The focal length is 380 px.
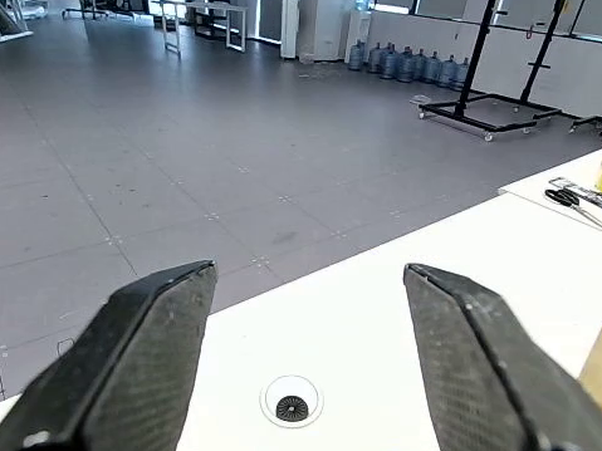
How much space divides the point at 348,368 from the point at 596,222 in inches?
22.61

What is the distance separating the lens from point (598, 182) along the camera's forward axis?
76.0 cm

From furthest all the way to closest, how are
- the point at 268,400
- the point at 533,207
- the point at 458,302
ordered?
the point at 533,207 → the point at 268,400 → the point at 458,302

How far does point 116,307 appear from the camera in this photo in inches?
2.74

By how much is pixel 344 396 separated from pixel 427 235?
303 millimetres

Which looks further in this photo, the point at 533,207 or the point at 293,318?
the point at 533,207

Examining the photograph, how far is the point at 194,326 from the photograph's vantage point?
8.8cm

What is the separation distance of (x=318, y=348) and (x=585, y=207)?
2.045 ft

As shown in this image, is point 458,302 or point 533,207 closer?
point 458,302

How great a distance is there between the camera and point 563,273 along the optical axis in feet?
1.66

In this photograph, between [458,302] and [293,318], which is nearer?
[458,302]

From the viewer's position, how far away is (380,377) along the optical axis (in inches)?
13.26

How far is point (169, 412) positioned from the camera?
7.3 centimetres

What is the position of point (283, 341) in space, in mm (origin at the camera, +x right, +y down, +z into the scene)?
(-17, 112, 361)

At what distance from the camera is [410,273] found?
0.09m

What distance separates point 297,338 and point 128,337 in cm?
31.8

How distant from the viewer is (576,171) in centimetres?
82.2

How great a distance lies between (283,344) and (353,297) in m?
0.10

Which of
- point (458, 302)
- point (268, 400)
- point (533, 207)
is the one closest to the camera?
point (458, 302)

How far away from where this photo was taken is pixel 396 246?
0.52 m

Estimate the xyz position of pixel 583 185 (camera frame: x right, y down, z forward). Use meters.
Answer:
(0.582, -0.082, 0.765)

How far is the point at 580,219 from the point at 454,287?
73.4 cm

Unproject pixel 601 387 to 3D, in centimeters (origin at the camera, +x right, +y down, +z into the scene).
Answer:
(14.8, 8.0, 17.5)
